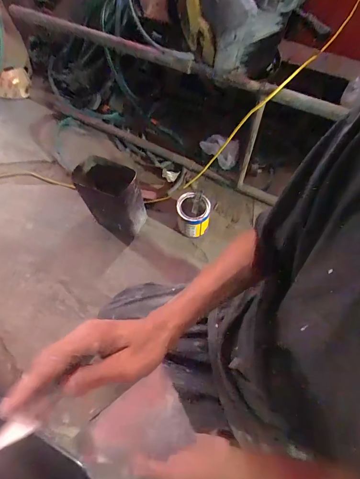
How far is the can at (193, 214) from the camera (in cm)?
100.1
